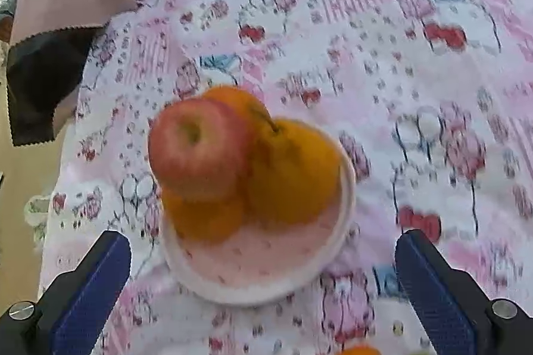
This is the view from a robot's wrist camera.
Prompt: Is the red apple less than 0.2 m wide?
Response: yep

Prompt: Which direction, right or left, would a robot push the white bowl at column 311, row 245 to get it to the red apple?
Response: left

Prompt: To drag the white bowl at column 311, row 245 across to the red apple, does it go up or down in the image?
Response: up

